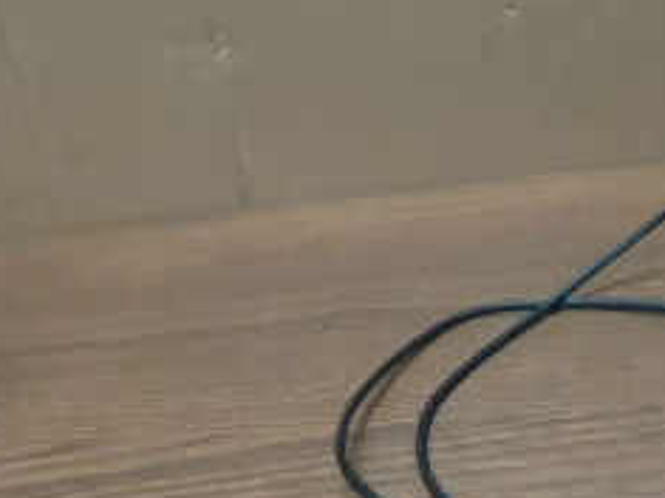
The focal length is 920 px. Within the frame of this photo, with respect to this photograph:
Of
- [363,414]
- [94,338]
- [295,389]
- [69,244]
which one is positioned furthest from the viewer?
[69,244]

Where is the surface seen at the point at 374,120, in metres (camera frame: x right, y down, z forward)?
(0.028, -0.086, 0.610)

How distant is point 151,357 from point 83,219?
208mm

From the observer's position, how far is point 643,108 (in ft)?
1.92

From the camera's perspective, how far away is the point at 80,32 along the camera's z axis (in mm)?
608

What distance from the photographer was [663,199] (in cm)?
54.8

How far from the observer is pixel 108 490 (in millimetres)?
404

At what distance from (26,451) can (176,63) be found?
0.920ft

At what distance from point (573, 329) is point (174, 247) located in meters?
0.28

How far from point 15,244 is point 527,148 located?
36.9cm

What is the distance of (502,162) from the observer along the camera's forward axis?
2.008 feet

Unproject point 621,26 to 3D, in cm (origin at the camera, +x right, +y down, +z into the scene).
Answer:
(17.9, -13.8, 56.3)

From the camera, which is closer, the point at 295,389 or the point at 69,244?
the point at 295,389

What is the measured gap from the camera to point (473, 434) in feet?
1.29

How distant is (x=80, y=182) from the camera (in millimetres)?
657

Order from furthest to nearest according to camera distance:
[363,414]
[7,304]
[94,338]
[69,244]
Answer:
1. [69,244]
2. [7,304]
3. [94,338]
4. [363,414]

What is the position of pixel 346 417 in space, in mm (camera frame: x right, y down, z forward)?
(7, 75, 415)

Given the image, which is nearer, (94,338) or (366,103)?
(94,338)

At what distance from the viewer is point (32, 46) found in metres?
0.62

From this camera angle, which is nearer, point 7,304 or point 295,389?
point 295,389

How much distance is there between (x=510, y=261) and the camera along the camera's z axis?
516 millimetres

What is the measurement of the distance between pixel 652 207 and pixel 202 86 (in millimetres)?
298

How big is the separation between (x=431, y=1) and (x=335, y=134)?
10.9cm
